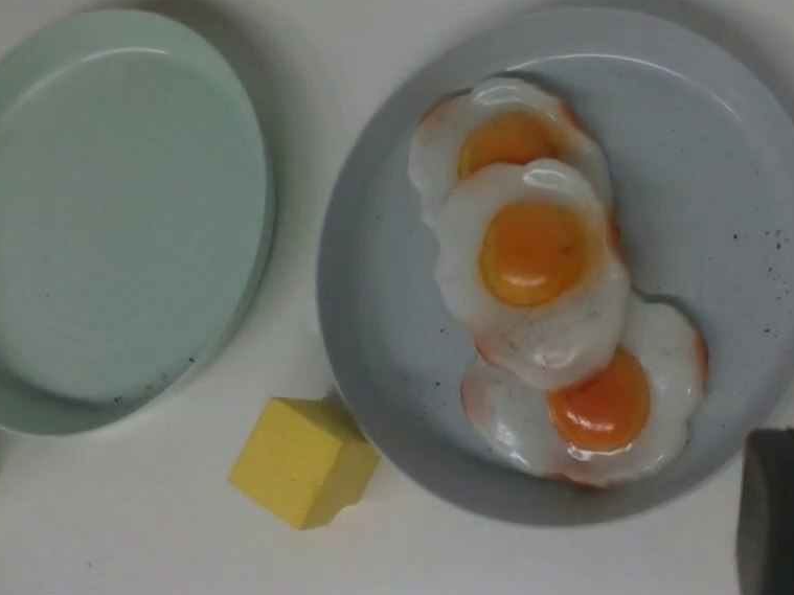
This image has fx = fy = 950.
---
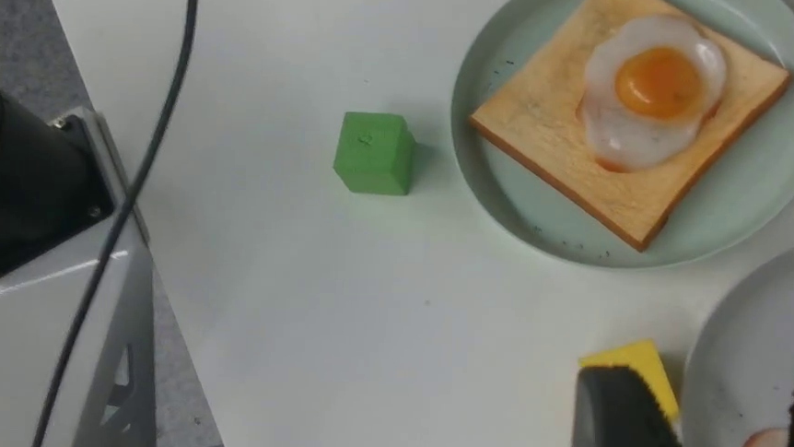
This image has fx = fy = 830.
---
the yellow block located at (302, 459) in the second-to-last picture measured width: 1.9 in
